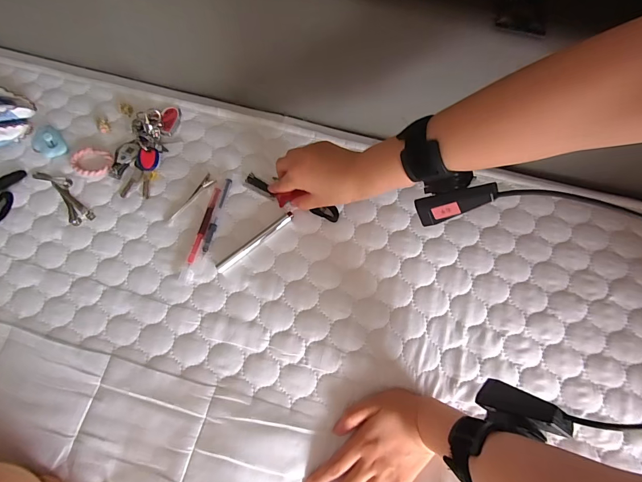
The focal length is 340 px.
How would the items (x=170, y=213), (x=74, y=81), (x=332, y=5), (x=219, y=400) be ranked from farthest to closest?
(x=74, y=81) > (x=170, y=213) > (x=219, y=400) > (x=332, y=5)

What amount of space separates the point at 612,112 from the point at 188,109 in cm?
48.7

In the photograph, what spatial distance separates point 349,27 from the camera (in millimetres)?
352

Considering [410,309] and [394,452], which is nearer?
[394,452]

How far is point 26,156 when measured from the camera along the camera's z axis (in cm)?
48.0

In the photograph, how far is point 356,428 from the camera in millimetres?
362

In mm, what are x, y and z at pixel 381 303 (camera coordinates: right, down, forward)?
(72, 76, 409)

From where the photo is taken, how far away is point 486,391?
322 millimetres

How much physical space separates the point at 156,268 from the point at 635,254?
1.927ft

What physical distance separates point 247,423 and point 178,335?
129mm

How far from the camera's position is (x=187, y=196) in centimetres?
45.5

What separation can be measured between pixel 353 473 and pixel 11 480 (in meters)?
0.323

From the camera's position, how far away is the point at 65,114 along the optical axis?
0.498 metres

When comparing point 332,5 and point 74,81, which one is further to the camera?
point 74,81

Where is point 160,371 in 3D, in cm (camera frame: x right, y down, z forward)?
(-18.6, 15.0, 39.2)

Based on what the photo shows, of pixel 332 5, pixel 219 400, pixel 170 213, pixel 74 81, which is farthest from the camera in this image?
pixel 74 81

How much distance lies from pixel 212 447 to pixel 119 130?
438mm

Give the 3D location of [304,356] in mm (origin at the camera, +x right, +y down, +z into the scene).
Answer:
(-19, 134, 393)

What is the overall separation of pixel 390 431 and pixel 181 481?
0.729 feet

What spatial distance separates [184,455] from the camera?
1.179ft

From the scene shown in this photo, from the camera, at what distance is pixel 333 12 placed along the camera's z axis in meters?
0.343

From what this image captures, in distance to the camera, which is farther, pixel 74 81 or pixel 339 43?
pixel 74 81

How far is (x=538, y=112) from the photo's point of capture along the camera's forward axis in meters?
0.223
